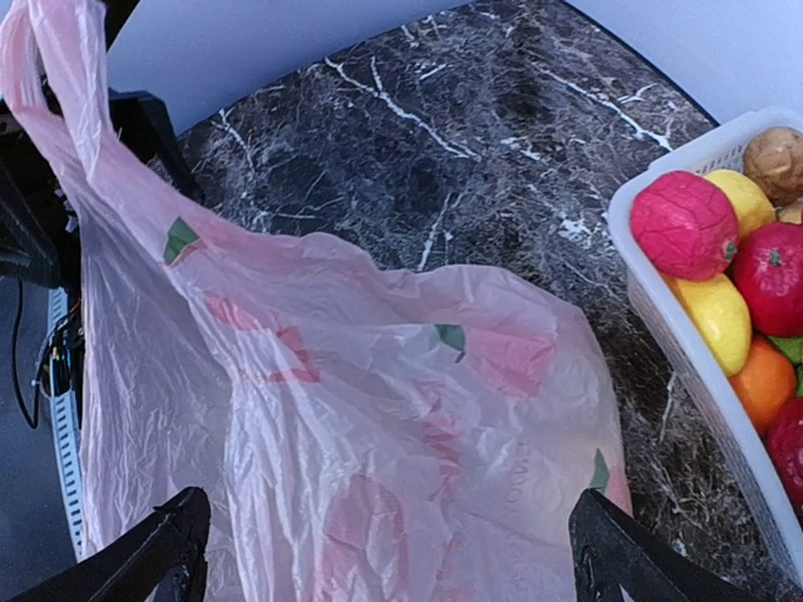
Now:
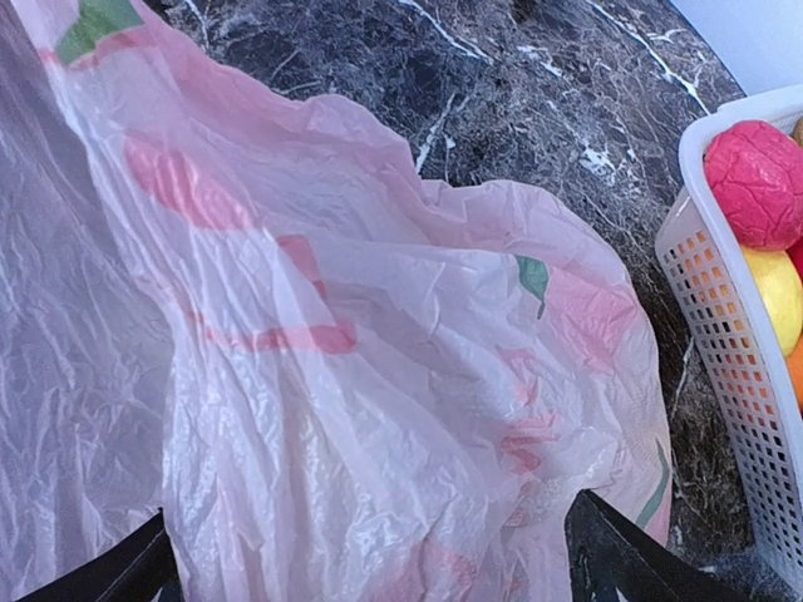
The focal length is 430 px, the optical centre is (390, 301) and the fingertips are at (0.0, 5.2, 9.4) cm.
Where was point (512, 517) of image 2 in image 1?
[442, 491]
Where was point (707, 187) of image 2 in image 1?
[632, 240]
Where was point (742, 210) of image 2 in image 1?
[663, 252]
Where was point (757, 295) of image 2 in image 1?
[684, 320]
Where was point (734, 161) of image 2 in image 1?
[648, 213]
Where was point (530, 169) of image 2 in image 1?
[515, 247]
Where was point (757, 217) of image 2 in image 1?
[674, 256]
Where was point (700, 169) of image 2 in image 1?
[626, 226]
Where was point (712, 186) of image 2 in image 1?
[637, 238]
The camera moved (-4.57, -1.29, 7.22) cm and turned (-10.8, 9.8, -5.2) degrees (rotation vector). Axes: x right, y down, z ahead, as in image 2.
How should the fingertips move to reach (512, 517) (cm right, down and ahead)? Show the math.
In image 1: (442, 491)
Lens distortion: large, but it mostly cancels out here
Corrected for the turn = (442, 491) rotated by (10.8, -9.8, 5.2) degrees = (354, 401)
Parallax in x = 354 − 512 = -158 px
Pixels from centre = 354 − 390 = -36 px
Depth = (focal length × move right − pixels from centre × move ahead) / parallax = (430 × (-4.57) − (-36) × 7.22) / (-158) = (-1965.1 − (-259.92)) / (-158) = -1705.18 / (-158) = 10.8 cm
Right of the camera ≈ 3.5 cm
Down from the camera ≈ 6.1 cm
Offset = (right, down, depth) − fingertips = (3.5, 6.1, 10.8) − (0.0, 5.2, 9.4) = (3.5, 0.9, 1.4) cm
Between the fingers? maybe
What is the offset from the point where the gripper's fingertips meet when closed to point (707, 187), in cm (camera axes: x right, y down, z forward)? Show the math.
In image 1: (632, 240)
Lens distortion: too large to triangulate
Depth ≈ 16.4 cm
Right of the camera ≈ 15.3 cm
Down from the camera ≈ -5.5 cm
Offset = (right, down, depth) − fingertips = (15.3, -5.5, 16.4) − (0.0, 5.2, 9.4) = (15.3, -10.7, 7.0) cm
Between the fingers? no
